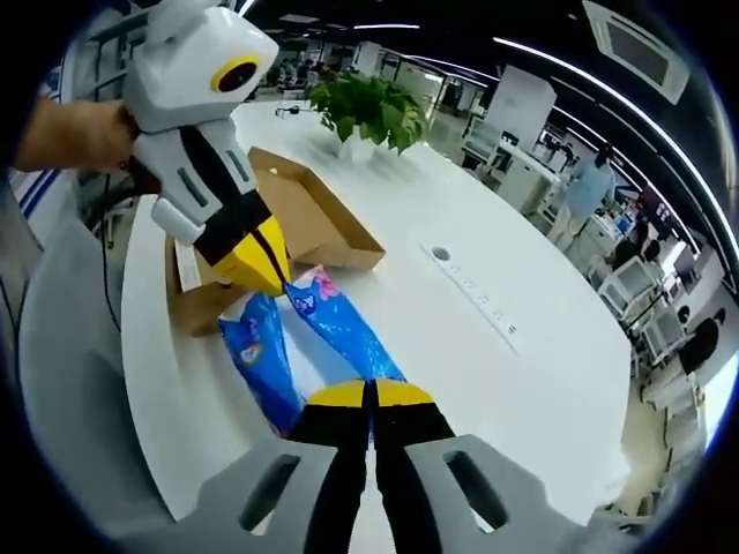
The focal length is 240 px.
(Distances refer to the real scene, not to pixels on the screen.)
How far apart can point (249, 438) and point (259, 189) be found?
0.359 metres

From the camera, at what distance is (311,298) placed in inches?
6.14

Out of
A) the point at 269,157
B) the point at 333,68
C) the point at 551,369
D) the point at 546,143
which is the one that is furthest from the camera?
the point at 333,68

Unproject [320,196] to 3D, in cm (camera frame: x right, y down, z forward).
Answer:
(-10.2, -15.4, 47.1)

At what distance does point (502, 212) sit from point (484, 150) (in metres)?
2.571

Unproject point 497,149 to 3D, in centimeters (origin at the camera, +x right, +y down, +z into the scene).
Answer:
(166.2, -162.4, 259.7)

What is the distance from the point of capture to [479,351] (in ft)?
1.145

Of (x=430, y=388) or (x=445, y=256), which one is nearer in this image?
(x=430, y=388)

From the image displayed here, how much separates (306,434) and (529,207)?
344.8 centimetres

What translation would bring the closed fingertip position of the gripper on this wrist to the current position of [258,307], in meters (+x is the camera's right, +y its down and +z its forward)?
(-0.082, -0.033, 0.014)

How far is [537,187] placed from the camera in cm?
235.8

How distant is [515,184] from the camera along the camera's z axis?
2.495 meters

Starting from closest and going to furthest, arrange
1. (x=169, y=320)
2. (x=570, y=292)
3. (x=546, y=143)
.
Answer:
(x=169, y=320), (x=570, y=292), (x=546, y=143)

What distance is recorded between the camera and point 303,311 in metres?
0.148

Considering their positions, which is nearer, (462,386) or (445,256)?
(462,386)

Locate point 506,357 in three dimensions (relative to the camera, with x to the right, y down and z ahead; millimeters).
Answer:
(231, 144, 351)

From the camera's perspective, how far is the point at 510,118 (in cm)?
384.6

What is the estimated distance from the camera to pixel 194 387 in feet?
0.701

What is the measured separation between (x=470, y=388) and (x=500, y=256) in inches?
14.73

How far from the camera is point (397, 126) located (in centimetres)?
57.9

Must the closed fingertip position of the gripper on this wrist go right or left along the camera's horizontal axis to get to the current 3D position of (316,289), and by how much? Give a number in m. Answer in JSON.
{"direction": "left", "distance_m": 0.048}

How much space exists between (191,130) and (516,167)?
321.9cm

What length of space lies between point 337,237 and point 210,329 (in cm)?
25.2

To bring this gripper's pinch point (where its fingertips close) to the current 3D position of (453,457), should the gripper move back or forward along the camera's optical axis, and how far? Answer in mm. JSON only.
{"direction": "back", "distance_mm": 76}

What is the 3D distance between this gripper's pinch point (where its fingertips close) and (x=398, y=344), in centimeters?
20.9

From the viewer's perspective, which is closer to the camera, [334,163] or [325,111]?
[325,111]

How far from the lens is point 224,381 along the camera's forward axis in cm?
23.3
